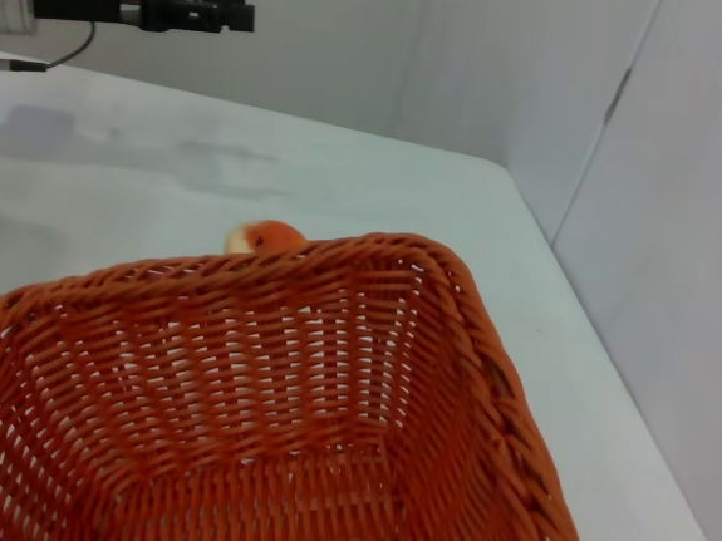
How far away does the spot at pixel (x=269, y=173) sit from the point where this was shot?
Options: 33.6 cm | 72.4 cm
72.4 cm
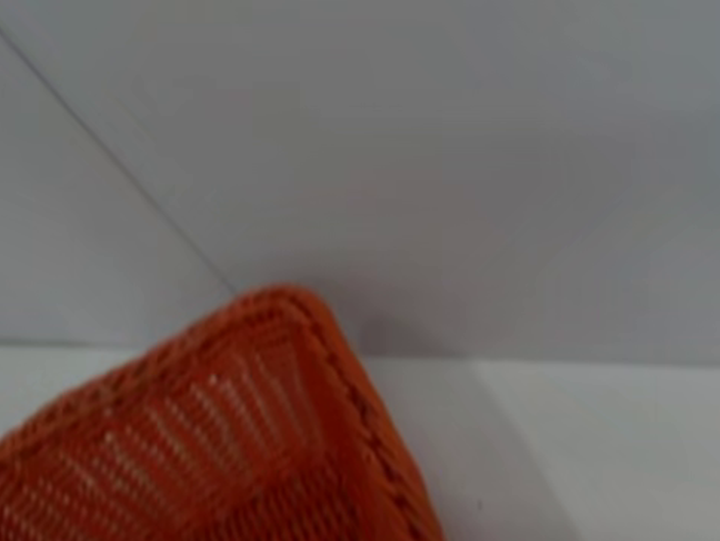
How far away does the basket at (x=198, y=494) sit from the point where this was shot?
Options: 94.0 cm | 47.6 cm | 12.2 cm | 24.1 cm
47.6 cm
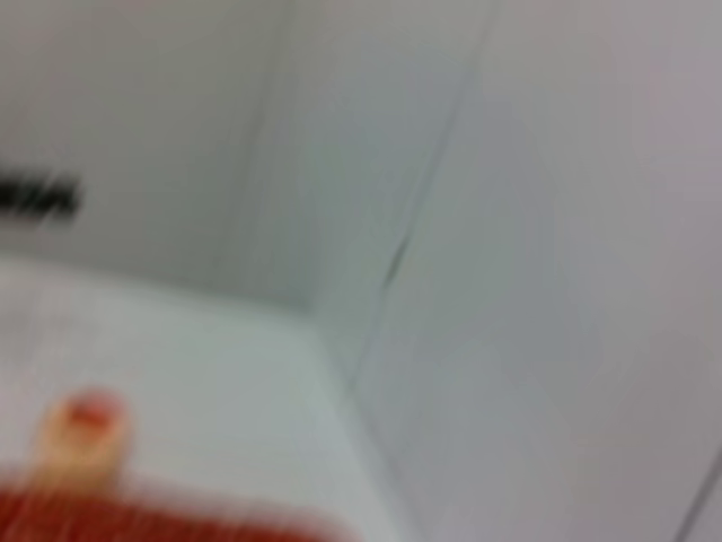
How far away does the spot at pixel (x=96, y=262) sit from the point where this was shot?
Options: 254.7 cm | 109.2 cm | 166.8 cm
109.2 cm
